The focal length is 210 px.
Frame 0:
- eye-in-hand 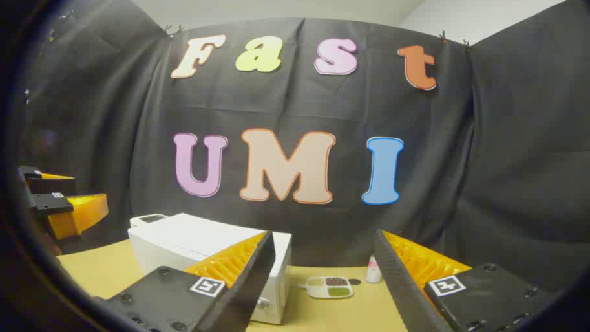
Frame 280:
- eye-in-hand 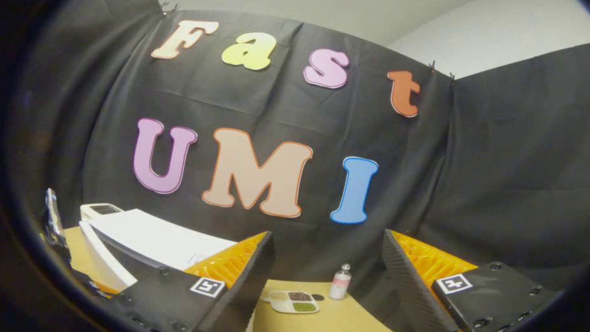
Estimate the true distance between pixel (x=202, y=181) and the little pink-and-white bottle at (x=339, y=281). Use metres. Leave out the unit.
0.653
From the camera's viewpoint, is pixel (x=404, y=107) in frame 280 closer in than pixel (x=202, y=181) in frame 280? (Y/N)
N
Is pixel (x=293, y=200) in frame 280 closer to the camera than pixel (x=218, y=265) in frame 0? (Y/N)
N
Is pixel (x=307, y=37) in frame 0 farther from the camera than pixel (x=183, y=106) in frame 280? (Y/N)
Y
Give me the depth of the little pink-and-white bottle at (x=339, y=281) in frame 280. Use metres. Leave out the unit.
0.659
